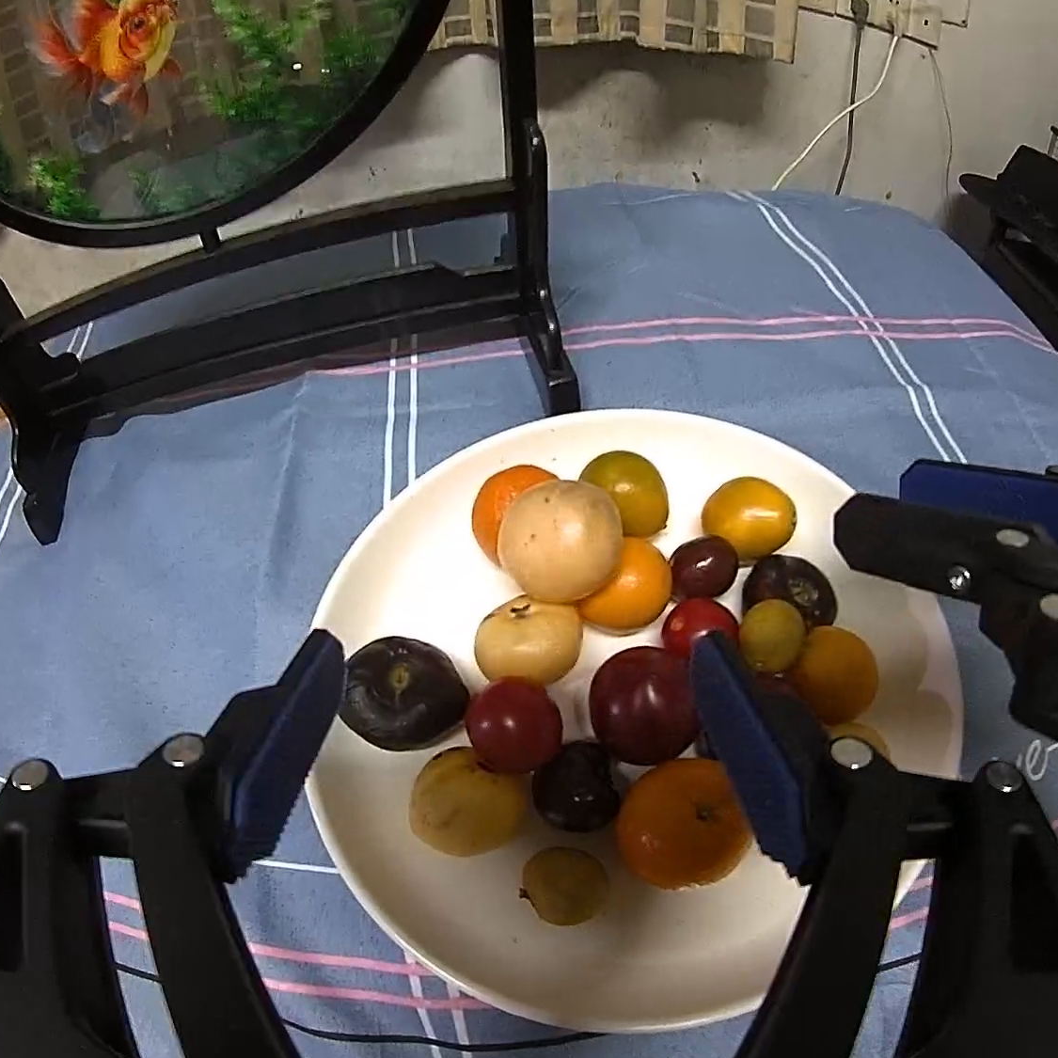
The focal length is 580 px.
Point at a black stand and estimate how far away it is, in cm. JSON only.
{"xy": [53, 398], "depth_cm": 29.4}
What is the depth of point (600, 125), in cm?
81.5
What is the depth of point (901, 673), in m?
0.19
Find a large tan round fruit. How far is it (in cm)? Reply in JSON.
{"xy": [560, 534], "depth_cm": 19.6}
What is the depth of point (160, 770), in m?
0.07
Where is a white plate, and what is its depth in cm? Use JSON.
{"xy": [695, 955], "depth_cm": 13.9}
